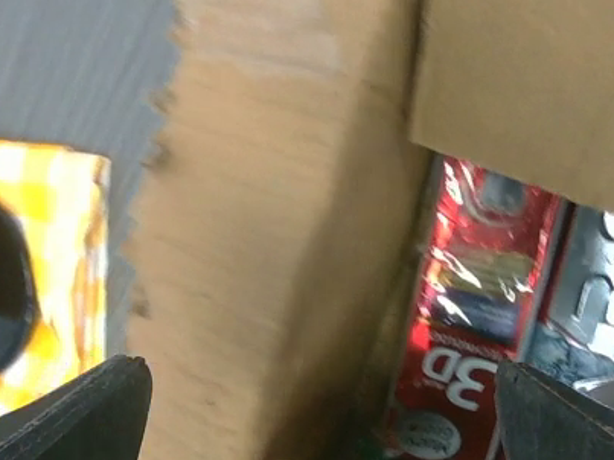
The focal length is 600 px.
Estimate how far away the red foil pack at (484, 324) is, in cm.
28.2
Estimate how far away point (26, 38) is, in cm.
42.4
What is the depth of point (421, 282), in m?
0.292
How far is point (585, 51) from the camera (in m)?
0.147
